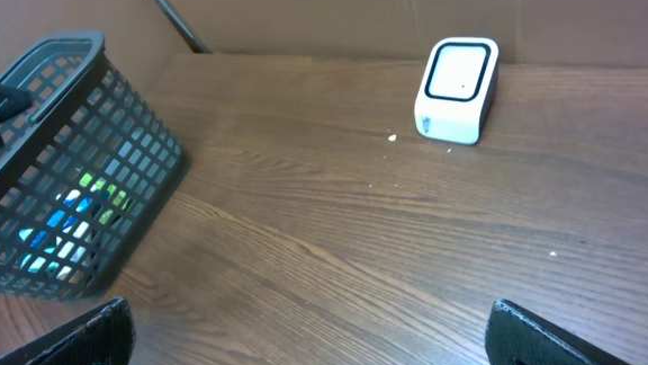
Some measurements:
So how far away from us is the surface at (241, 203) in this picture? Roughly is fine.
Around 0.63 meters.
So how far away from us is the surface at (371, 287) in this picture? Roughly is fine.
Around 0.47 meters.
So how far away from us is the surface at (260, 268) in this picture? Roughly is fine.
Around 0.55 meters.
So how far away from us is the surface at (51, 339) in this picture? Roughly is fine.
Around 0.07 meters.
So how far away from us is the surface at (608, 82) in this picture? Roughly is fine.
Around 0.50 meters.
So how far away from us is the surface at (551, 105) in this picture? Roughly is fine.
Around 0.51 meters.
